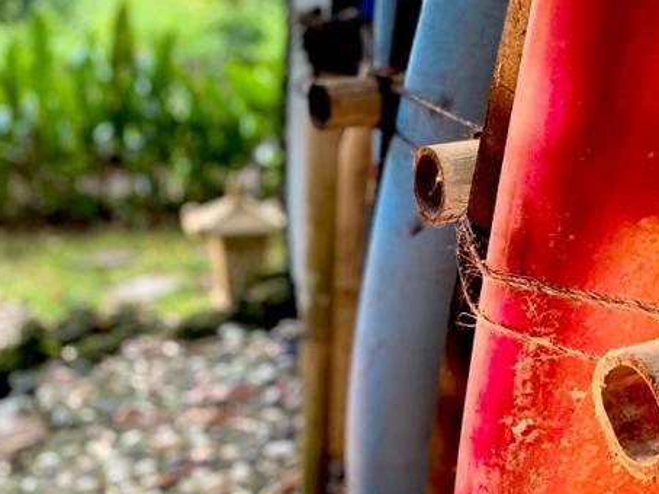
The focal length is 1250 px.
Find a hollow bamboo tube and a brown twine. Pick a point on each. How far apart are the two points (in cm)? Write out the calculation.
Hollow bamboo tube: at (317, 324), depth ≈ 223.3 cm
Brown twine: at (424, 100), depth ≈ 165.0 cm
Gap across the image ≈ 38.5 cm
Depth gap = 223.3 − 165.0 = 58.3 cm
Distance = √(gap across the image² + depth gap²) = √(38.5² + 58.3²) = 69.9 cm
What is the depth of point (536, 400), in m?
1.38
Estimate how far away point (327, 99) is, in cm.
171.3
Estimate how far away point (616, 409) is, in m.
1.19
